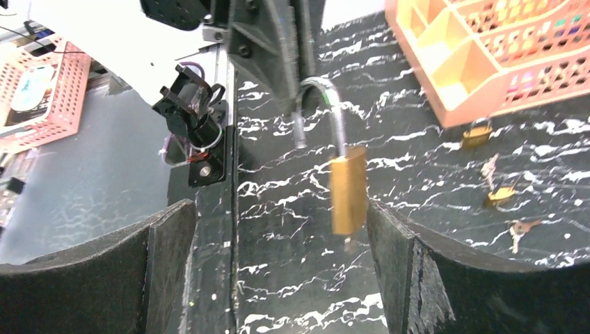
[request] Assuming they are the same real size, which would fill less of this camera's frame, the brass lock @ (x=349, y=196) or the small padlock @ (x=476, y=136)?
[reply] the small padlock
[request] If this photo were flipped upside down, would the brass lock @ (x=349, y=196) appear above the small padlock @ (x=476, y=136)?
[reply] yes
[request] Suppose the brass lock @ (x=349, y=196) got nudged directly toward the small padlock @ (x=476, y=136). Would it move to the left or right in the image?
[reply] right
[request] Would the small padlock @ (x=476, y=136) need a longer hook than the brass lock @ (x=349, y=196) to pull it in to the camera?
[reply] yes
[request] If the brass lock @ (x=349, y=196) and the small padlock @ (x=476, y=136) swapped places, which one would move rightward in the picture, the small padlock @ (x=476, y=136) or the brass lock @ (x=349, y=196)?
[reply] the brass lock
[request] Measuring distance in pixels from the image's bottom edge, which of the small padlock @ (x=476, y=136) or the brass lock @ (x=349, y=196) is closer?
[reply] the brass lock
